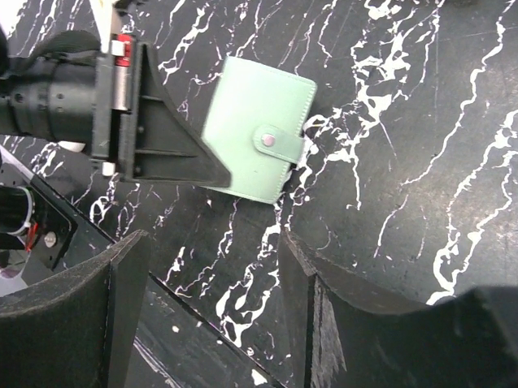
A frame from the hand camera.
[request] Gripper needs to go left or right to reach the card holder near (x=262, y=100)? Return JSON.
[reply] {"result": "right"}
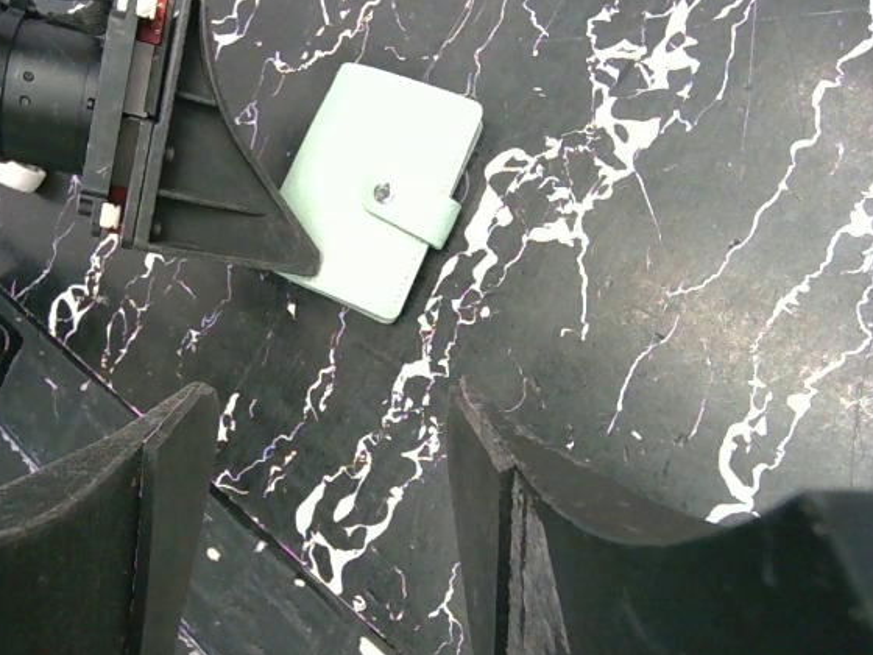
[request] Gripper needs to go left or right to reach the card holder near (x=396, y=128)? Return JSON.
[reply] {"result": "right"}
